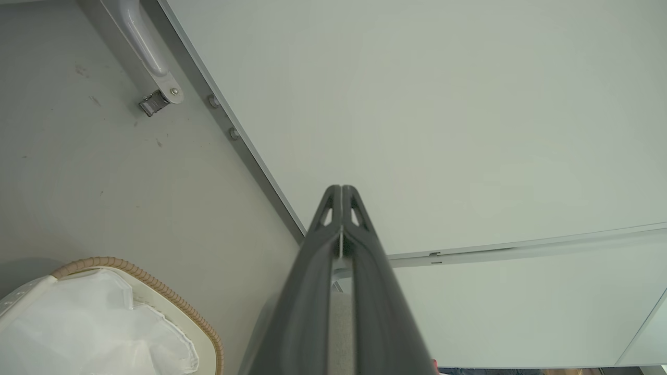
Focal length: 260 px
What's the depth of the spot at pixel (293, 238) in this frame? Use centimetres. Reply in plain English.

The camera sees the spot at pixel (293, 238) at a depth of 92.0 cm.

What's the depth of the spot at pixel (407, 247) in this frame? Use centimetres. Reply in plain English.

The camera sees the spot at pixel (407, 247) at a depth of 81.9 cm.

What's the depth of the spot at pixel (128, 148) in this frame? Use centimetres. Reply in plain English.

The camera sees the spot at pixel (128, 148) at a depth of 46.5 cm.

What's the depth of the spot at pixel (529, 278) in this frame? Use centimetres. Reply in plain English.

The camera sees the spot at pixel (529, 278) at a depth of 79.9 cm.

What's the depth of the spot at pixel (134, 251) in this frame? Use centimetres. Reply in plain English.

The camera sees the spot at pixel (134, 251) at a depth of 43.7 cm.

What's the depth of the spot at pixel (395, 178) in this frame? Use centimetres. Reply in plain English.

The camera sees the spot at pixel (395, 178) at a depth of 66.9 cm.

